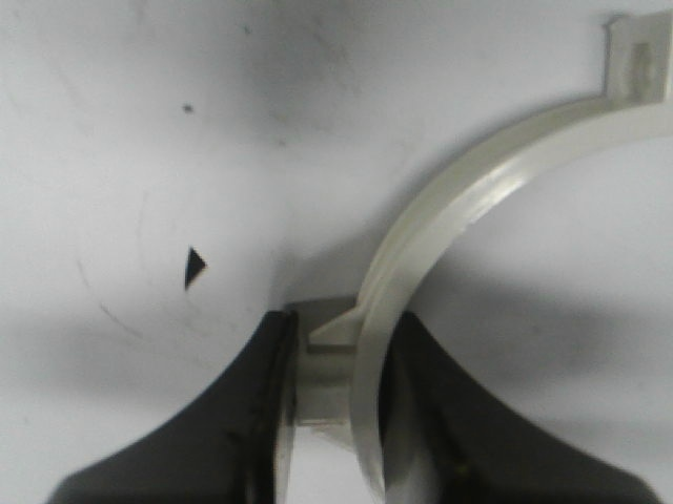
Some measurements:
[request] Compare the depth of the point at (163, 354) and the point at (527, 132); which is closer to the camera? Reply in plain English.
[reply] The point at (527, 132) sits closer.
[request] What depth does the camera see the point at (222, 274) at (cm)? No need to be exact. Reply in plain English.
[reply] 12 cm.
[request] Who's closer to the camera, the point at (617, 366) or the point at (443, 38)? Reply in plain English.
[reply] The closer one is the point at (443, 38).
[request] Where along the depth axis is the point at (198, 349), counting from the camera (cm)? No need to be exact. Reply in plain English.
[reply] The camera is 13 cm from the point at (198, 349).
